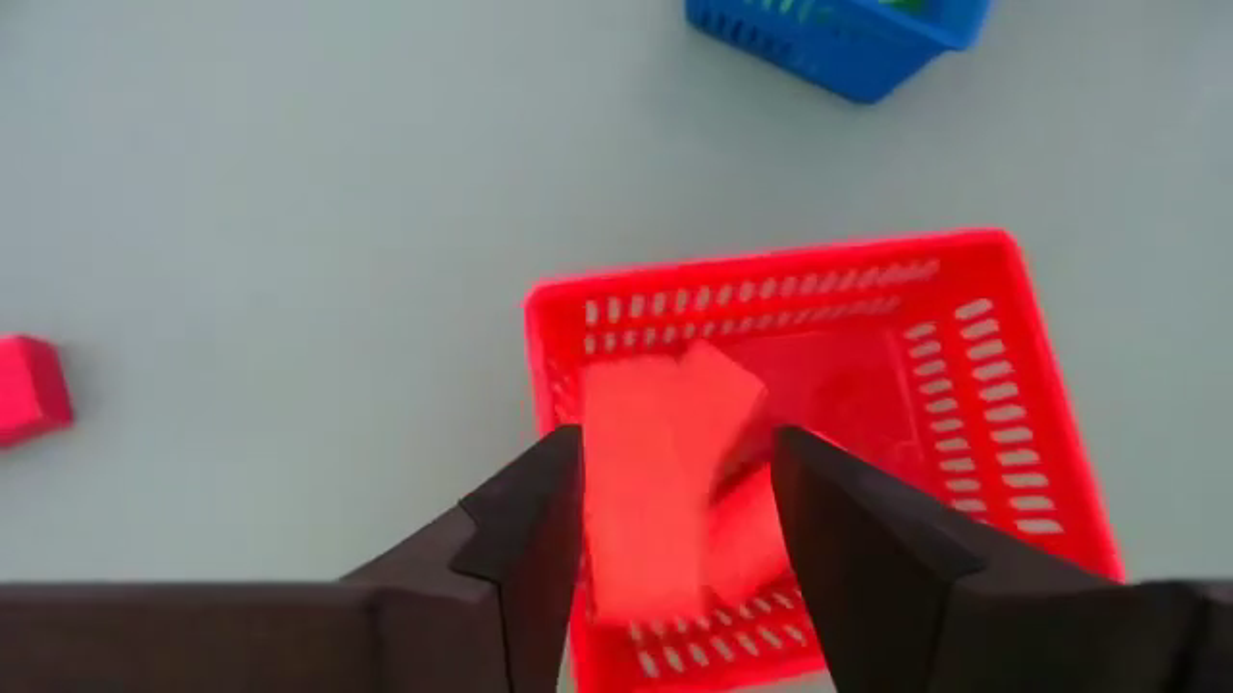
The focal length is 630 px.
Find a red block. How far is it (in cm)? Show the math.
Position in the image: (35, 410)
Edges: (36, 339), (36, 436)
Size in the image = 436 - 339 = 97 px
Real size ≈ 3.1 cm
Distance = focal length * real size / size in the image = 630 * 3.1 / 97 = 20.1 cm
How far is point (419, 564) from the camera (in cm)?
6.1
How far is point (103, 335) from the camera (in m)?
0.211
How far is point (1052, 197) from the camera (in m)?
0.260
